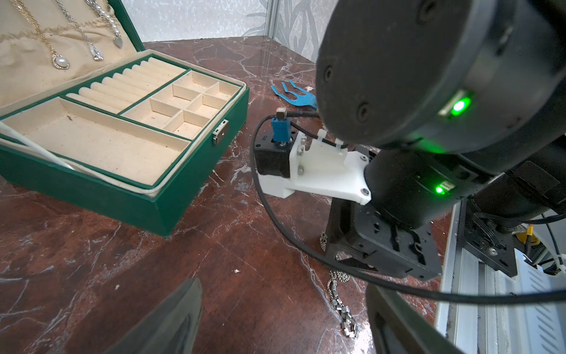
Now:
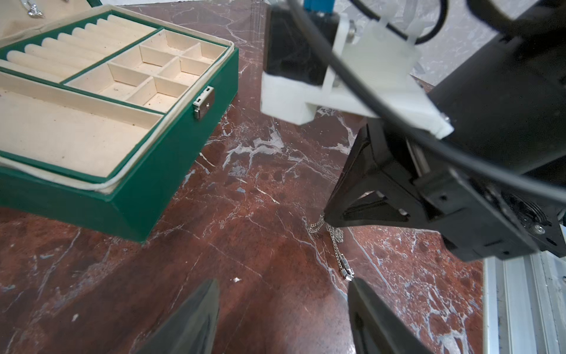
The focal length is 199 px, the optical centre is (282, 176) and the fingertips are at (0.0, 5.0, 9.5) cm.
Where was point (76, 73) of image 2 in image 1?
[128, 106]
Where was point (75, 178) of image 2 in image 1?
[130, 184]
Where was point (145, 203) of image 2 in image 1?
[173, 206]
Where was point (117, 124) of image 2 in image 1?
[154, 145]
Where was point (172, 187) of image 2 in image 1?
[191, 196]
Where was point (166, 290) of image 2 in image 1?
[183, 274]
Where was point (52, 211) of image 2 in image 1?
[105, 208]
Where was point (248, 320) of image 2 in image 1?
[243, 302]
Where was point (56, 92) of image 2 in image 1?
[114, 120]
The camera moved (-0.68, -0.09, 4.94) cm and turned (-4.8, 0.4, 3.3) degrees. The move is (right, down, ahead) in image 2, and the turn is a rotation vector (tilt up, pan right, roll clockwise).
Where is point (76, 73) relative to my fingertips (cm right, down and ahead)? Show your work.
In image 1: (128, 106)
Lens distortion: small
With the camera's turn undone = (128, 106) rotated by (4.8, -0.4, -3.3) degrees = (116, 96)
Shift in x = 116 − 76 = 40 px
Pixels from centre = 116 − 282 = -166 px
Depth = (focal length × move right − pixels from centre × move ahead) / shift = (199 × (-0.68) − (-166) × 4.94) / 40 = (-135.32 − (-820.04)) / 40 = 684.72 / 40 = 17.1 cm
Right of the camera ≈ -17.8 cm
Down from the camera ≈ -8.3 cm
Offset = (right, down, depth) − fingertips = (-17.8, -8.3, 17.1) − (0.0, 5.0, 9.5) = (-17.8, -13.3, 7.6) cm
Is that point where the fingertips would close? no
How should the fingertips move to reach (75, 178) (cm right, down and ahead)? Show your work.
In image 1: (130, 184)
Lens distortion: small
With the camera's turn undone = (130, 184) rotated by (4.8, -0.4, -3.3) degrees = (128, 176)
Shift in x = 128 − 75 = 53 px
Pixels from centre = 128 − 282 = -154 px
Depth = (focal length × move right − pixels from centre × move ahead) / shift = (199 × (-0.68) − (-154) × 4.94) / 53 = (-135.32 − (-760.76)) / 53 = 625.44 / 53 = 11.8 cm
Right of the camera = (x − centre x) × depth / focal length = (75 − 282) × 11.8 / 199 = -12.3 cm
Down from the camera = (y − centre y) × depth / focal length = (178 − 176) × 11.8 / 199 = 0.1 cm
Offset = (right, down, depth) − fingertips = (-12.3, 0.1, 11.8) − (0.0, 5.0, 9.5) = (-12.3, -4.9, 2.3) cm
Is that point where the fingertips would close? no
